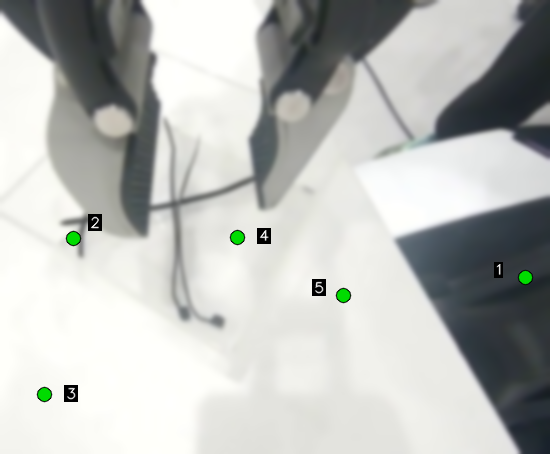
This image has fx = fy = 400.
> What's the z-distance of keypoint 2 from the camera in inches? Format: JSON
{"estimate_in": 6.2}
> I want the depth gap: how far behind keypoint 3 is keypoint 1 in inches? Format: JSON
{"estimate_in": 17.0}
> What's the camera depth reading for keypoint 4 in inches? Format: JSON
{"estimate_in": 6.7}
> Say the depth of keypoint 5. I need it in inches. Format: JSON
{"estimate_in": 6.5}
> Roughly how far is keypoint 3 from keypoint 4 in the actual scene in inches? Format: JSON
{"estimate_in": 3.7}
